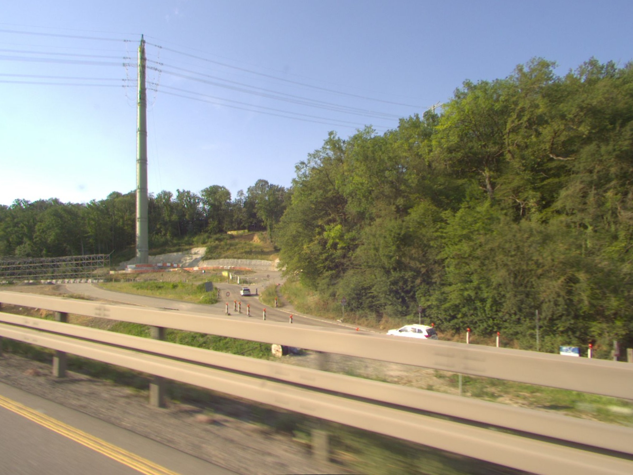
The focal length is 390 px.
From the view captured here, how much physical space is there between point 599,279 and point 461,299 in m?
10.1

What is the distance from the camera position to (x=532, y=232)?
2826 centimetres

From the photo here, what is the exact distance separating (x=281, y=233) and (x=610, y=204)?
149ft

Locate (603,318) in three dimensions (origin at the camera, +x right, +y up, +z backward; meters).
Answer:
(21.54, -5.84, -28.84)

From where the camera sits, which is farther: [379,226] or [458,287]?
[379,226]

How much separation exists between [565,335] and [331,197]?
35195 mm

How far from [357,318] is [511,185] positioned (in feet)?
80.2

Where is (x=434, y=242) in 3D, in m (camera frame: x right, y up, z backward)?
(11.34, -0.45, -37.14)

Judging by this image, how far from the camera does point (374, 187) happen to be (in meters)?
49.1

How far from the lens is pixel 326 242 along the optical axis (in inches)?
2516

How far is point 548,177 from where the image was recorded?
53.6 m

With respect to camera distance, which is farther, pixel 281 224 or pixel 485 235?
pixel 281 224

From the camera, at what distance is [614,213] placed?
129 ft

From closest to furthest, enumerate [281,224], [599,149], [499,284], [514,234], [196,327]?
[514,234], [499,284], [599,149], [196,327], [281,224]

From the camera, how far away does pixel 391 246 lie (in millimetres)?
37926

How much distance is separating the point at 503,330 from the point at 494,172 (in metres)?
25.8

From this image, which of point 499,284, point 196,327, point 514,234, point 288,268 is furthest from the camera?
point 288,268

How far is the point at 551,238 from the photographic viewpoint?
2891cm

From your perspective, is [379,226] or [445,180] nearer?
[379,226]

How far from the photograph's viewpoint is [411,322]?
38738 millimetres

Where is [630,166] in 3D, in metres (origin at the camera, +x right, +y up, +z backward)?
(33.53, 7.26, -41.31)

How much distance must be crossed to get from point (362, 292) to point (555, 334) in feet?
65.5

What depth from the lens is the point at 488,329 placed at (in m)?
33.1
